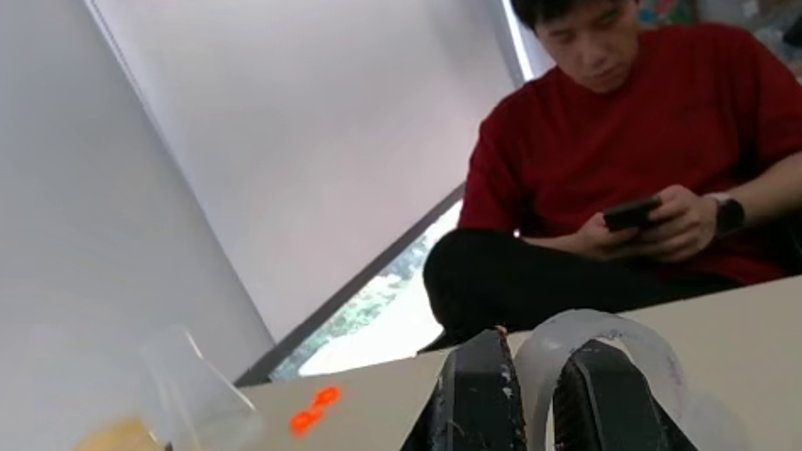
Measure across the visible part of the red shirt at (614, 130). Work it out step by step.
True size ~ 53.0 cm
Opposite edges: (470, 169), (797, 81)
Size in pixels = sqrt((797 - 470)**2 + (169 - 81)**2) = 339 px
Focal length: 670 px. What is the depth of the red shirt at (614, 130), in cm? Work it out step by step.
Depth = focal length * true size / size in pixels = 670 * 53.0 / 339 = 104.7 cm
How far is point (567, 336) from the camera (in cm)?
9.7
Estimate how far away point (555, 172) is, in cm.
108.5
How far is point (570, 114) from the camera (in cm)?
107.4
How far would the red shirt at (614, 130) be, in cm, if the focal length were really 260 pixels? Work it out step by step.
Depth = focal length * true size / size in pixels = 260 * 53.0 / 339 = 40.6 cm
